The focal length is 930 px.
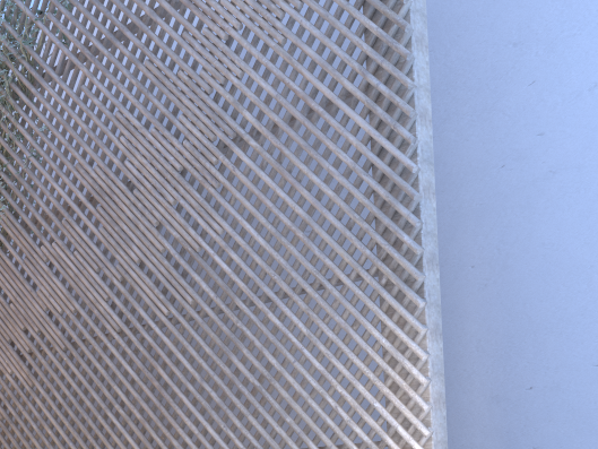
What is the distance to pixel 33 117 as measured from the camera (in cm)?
633

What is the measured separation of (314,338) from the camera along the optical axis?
4600mm

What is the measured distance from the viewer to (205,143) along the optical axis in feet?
17.2

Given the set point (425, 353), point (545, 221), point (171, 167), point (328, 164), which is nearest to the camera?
point (425, 353)

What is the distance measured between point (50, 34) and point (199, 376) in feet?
7.41

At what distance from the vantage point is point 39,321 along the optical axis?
19.8 ft

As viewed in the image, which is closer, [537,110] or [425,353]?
[425,353]

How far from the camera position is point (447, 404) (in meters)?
5.29

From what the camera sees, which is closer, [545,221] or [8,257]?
[545,221]

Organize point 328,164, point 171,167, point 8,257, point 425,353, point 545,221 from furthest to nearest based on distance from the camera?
point 8,257 → point 171,167 → point 545,221 → point 328,164 → point 425,353

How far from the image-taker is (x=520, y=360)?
5003 millimetres

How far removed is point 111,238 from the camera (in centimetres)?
565

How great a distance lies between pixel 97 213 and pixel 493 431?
8.43ft

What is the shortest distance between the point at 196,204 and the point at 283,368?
3.36ft

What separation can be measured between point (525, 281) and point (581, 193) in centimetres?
47

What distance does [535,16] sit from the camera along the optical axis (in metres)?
5.29

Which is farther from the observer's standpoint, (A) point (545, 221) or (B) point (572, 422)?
(A) point (545, 221)

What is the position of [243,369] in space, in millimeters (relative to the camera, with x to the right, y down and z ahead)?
(-281, 697, 4868)

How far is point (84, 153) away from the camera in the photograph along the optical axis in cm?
597

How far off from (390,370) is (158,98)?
214 cm

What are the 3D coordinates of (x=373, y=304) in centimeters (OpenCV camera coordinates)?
(34, 35, 441)

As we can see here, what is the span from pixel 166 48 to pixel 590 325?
2587 millimetres

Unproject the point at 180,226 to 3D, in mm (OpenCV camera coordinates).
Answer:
(-626, 21, 5291)
